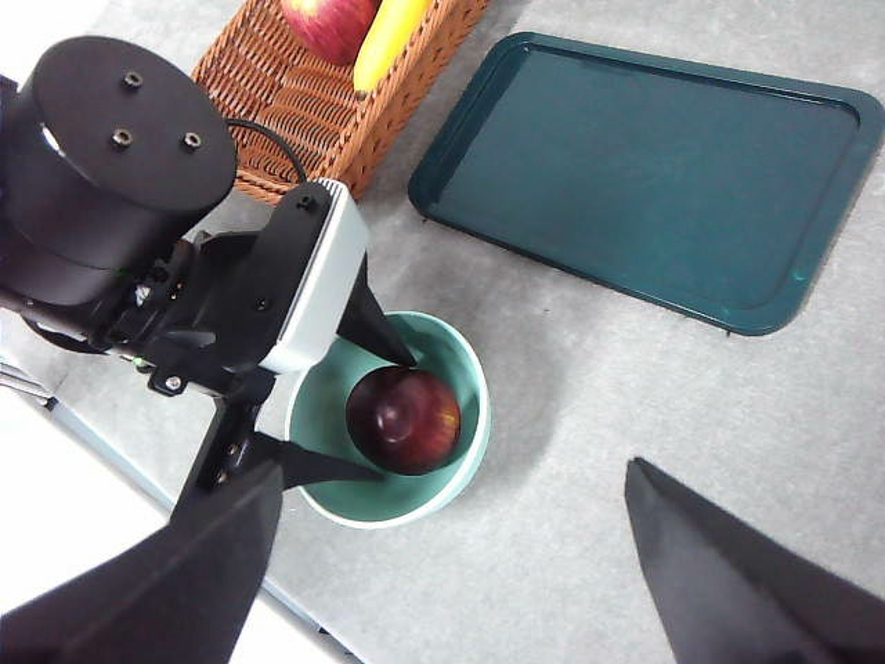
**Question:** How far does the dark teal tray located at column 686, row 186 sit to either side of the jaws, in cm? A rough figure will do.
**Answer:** 14 cm to the right

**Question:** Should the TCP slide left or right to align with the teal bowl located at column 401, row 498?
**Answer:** Left

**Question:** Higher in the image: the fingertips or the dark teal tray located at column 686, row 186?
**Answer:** The dark teal tray located at column 686, row 186

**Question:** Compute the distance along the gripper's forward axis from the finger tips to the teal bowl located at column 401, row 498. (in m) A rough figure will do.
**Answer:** Around 0.17 m

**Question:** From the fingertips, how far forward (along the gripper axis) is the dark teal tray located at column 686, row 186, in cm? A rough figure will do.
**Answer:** Around 28 cm

